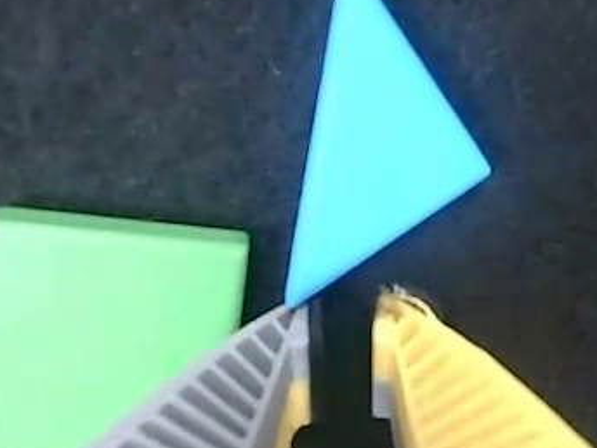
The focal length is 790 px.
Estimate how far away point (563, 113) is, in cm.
11.5
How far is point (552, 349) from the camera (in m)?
0.124
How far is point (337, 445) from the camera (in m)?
0.125
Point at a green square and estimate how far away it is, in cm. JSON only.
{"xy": [104, 336], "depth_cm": 10.9}
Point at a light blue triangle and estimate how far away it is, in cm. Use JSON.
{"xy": [384, 139], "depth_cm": 10.6}
